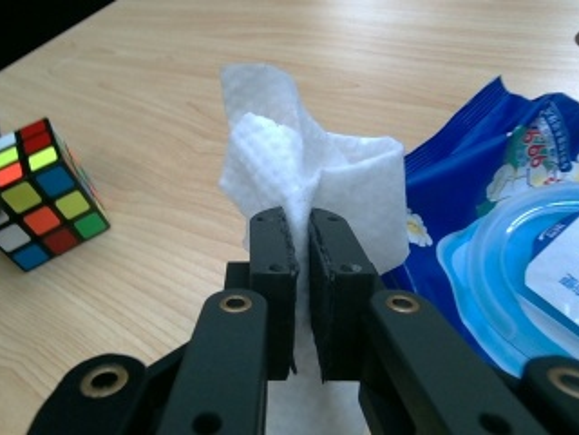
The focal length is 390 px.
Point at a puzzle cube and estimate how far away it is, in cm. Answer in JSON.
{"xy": [49, 218], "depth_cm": 22.0}
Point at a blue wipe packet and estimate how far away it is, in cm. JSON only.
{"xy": [518, 144], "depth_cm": 16.9}
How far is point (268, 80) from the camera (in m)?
0.13
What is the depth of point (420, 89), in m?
0.28
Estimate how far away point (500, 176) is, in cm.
17.3
